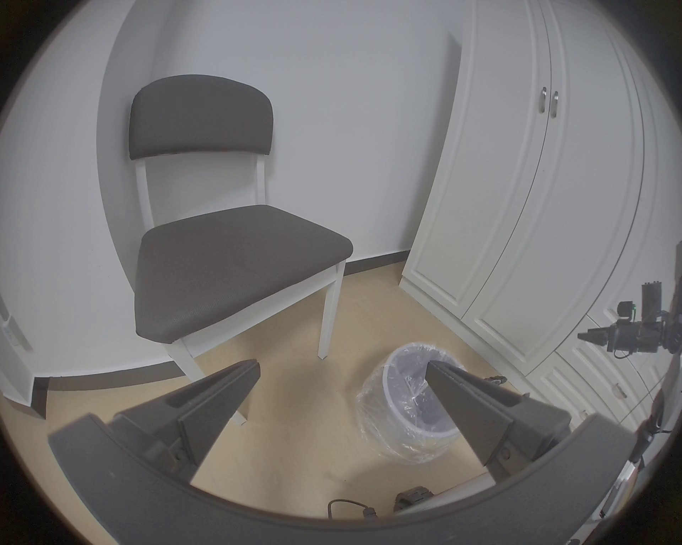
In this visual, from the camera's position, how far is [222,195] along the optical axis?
0.50 metres

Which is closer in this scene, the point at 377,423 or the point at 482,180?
the point at 377,423

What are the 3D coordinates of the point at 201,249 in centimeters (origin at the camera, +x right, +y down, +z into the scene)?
(-23.6, -3.9, 26.4)

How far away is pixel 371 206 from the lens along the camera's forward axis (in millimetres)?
903

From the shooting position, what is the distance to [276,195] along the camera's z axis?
618mm

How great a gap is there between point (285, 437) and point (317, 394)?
6.24 inches

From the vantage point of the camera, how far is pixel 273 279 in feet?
0.80

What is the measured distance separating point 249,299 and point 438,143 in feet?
4.24

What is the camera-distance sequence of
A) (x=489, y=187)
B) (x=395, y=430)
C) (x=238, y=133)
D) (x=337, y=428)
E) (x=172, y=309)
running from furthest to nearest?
(x=489, y=187)
(x=337, y=428)
(x=238, y=133)
(x=395, y=430)
(x=172, y=309)

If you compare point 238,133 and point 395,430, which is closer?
point 395,430

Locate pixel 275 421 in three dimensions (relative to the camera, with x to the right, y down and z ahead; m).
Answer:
(-0.180, 0.412, 0.403)

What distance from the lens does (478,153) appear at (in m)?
0.53

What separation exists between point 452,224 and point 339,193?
51.2cm

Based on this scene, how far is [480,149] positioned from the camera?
52.0 cm

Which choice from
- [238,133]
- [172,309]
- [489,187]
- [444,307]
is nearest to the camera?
[172,309]

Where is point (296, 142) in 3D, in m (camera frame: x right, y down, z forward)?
(-0.154, -0.450, 0.543)

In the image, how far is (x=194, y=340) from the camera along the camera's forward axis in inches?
7.50

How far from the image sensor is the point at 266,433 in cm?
36.9

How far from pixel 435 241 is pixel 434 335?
444 mm

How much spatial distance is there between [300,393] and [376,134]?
1026 millimetres

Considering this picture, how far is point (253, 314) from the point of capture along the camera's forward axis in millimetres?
260

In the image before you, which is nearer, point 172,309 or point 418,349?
point 172,309

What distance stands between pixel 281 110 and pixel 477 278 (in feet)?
3.15
